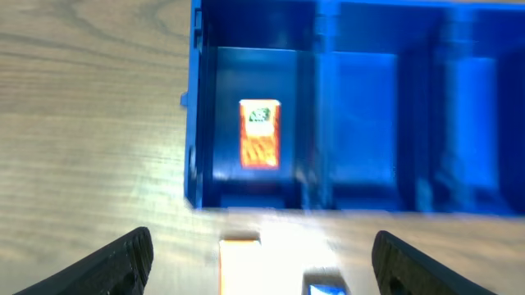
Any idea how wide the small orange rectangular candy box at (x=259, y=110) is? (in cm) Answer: 3.3
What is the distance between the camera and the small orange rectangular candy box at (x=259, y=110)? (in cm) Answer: 23.0
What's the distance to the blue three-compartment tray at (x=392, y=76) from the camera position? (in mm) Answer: 273
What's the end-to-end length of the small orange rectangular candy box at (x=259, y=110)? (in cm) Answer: 6.0
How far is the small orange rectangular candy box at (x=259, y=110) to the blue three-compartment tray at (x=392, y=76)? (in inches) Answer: 5.9
